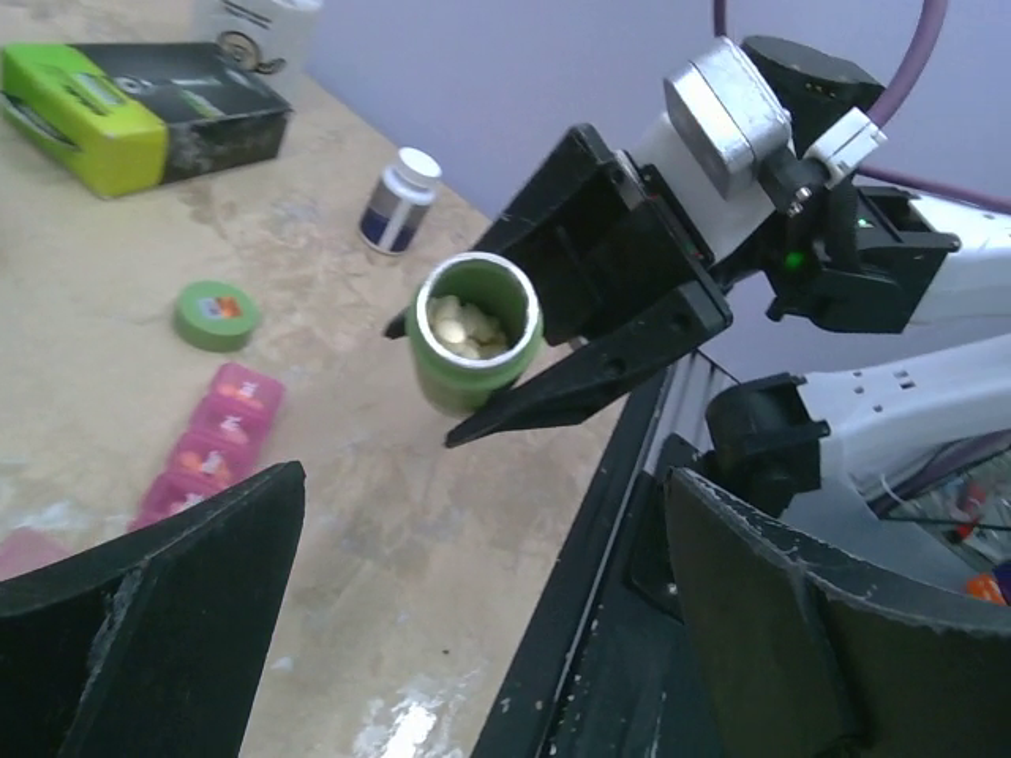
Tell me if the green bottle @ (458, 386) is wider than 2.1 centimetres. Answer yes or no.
yes
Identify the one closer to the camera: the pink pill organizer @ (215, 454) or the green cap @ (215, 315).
the pink pill organizer
